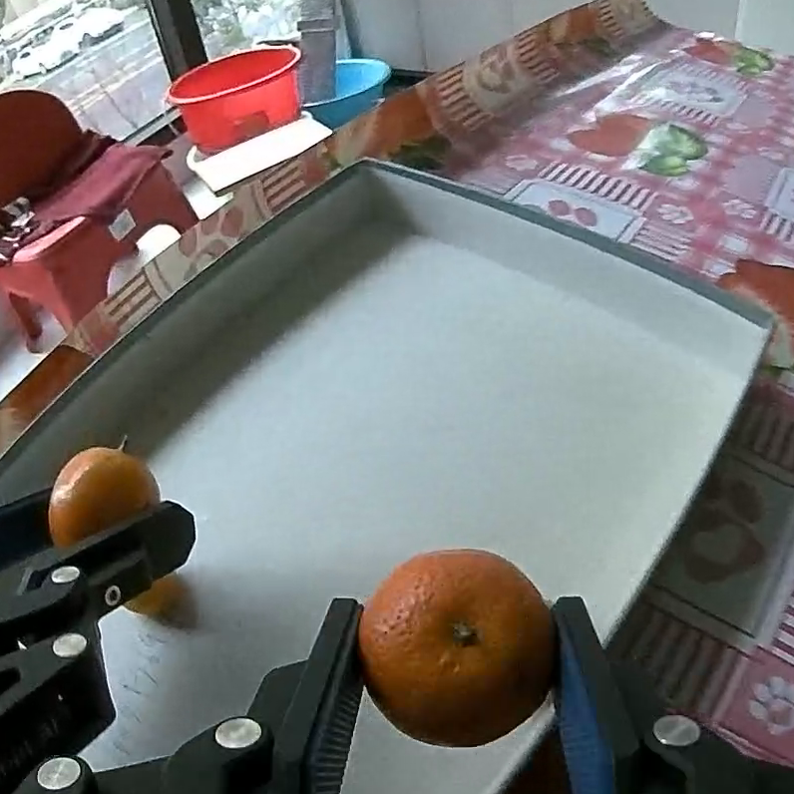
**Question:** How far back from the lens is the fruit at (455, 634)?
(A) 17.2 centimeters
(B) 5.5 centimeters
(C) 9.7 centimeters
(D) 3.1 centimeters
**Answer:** (C)

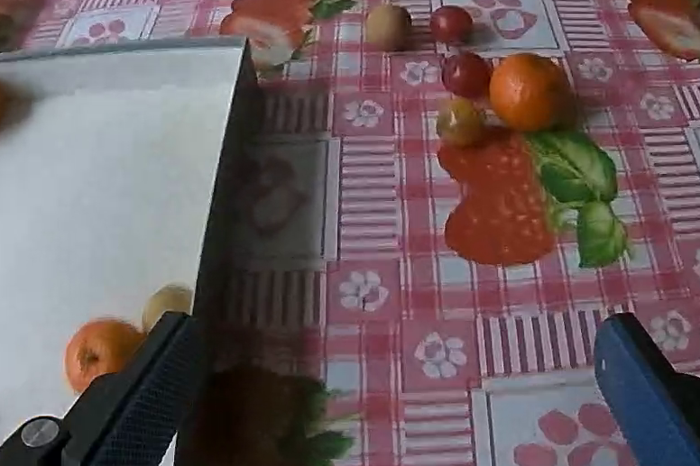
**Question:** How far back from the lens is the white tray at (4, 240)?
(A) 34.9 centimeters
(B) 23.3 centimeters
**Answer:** (B)

